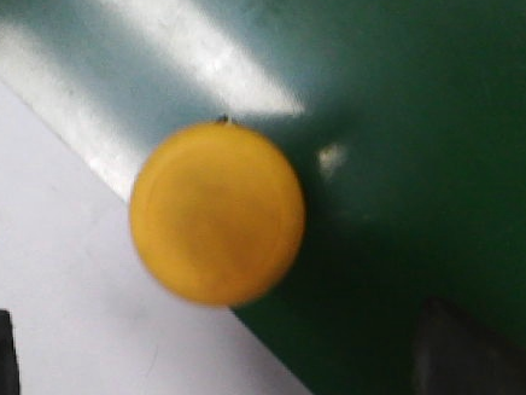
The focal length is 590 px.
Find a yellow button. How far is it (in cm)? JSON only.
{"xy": [217, 202], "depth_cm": 13.5}
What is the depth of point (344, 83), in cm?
19.2
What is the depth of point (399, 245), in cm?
19.4
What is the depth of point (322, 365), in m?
0.201
